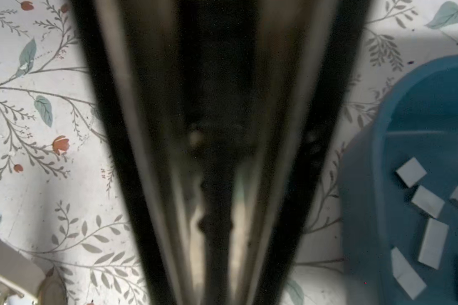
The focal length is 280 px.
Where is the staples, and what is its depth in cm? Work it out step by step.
Pixel: (431, 243)
Opposite edges: (427, 265), (439, 221)
Span in pixels = sqrt((439 - 427)^2 + (265 - 221)^2) = 46 px
Actual span ≈ 2.7 cm
Distance from the camera = focal length * actual span / span in pixels = 280 * 2.7 / 46 = 16.4 cm
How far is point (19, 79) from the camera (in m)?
0.197
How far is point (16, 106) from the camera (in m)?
0.193
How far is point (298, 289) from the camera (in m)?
0.174
